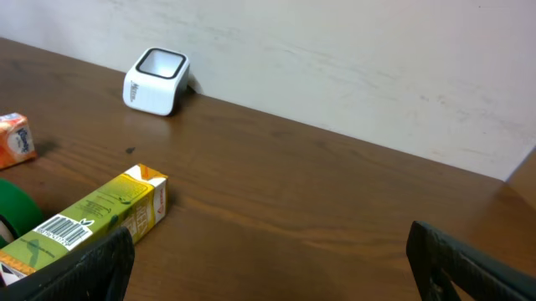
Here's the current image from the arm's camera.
the green packet at (127, 204) approach depth from the jaw tips = 12 centimeters
end effector lateral offset to the barcode at (62, 229) = 15 centimeters to the left
the barcode at (62, 229) offset from the jaw tips along pointing direction = 8 centimeters
